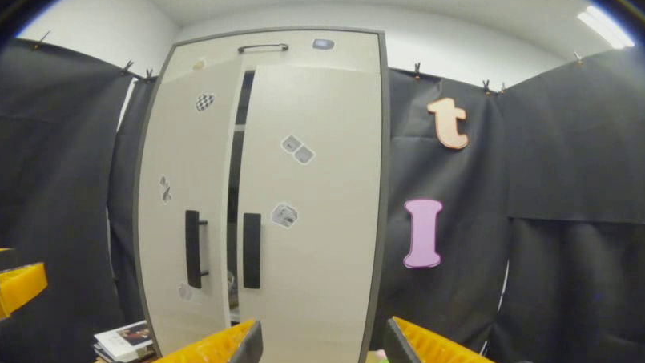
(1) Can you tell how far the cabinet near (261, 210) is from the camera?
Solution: I'd say 0.436 metres.
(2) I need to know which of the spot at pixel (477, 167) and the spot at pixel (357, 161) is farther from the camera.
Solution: The spot at pixel (477, 167) is the more distant one.
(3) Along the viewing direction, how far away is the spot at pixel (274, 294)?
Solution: Estimated at 0.429 metres.
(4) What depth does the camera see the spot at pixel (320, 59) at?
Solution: Somewhere near 0.531 metres.
